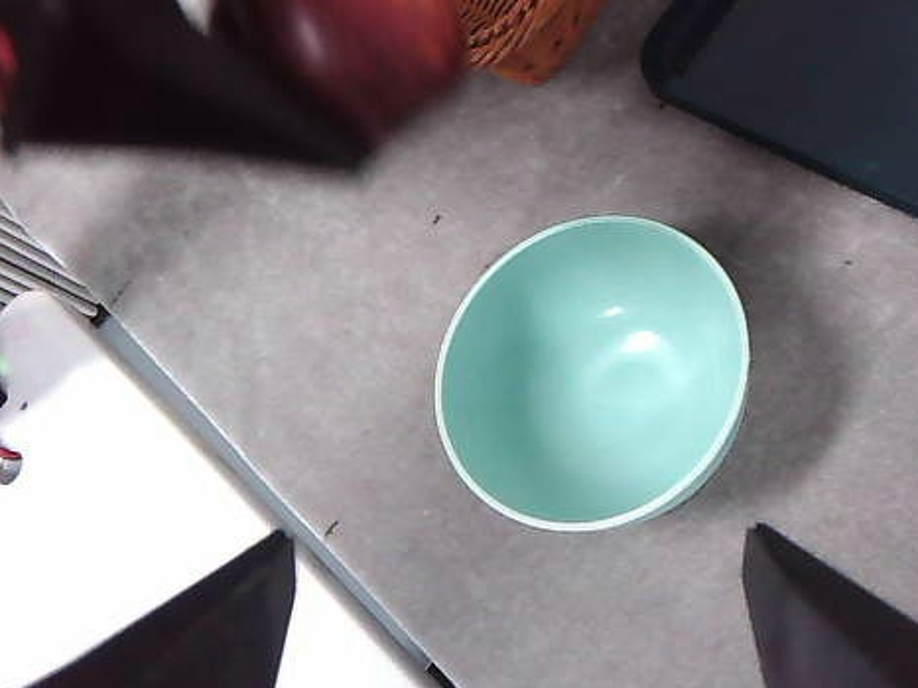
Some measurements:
How far left/right must the TCP travel to sit in line with the teal bowl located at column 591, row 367, in centimetres? Return JSON. Count right as positive.
Answer: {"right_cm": 3.1}
What's the remaining forward stroke to the teal bowl, in centimetres? Return JSON.
Answer: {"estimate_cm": 24.0}
